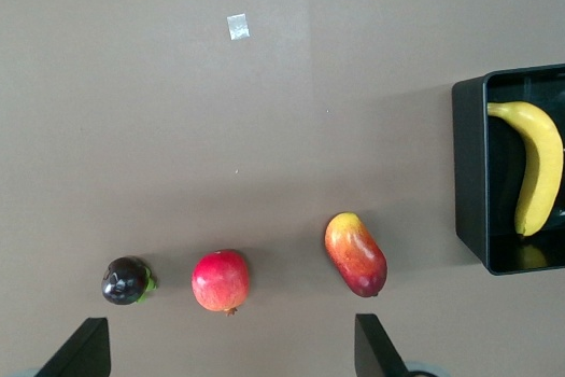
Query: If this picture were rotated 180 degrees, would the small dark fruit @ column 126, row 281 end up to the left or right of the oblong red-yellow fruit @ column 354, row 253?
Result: right
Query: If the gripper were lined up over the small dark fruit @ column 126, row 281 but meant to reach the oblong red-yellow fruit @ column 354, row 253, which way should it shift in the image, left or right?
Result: right
